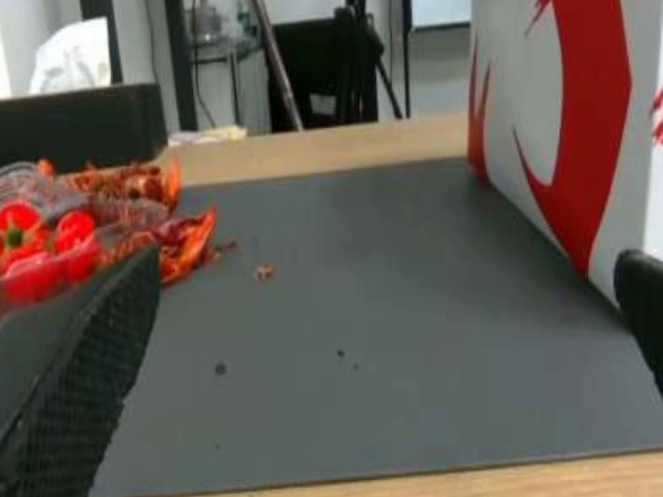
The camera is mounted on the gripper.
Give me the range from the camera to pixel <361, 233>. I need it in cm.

Pixel <361, 233> sits 41.7 cm from the camera.

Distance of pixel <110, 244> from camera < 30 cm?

Nope.

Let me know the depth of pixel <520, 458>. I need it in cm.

In this image, the depth of pixel <520, 458> is roughly 20.6 cm.

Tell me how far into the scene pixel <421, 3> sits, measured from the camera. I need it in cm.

The camera is separated from pixel <421, 3> by 252.9 cm.

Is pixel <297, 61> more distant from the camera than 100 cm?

Yep.

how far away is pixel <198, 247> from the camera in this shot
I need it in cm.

In this image, the depth of pixel <198, 247> is roughly 40.7 cm.

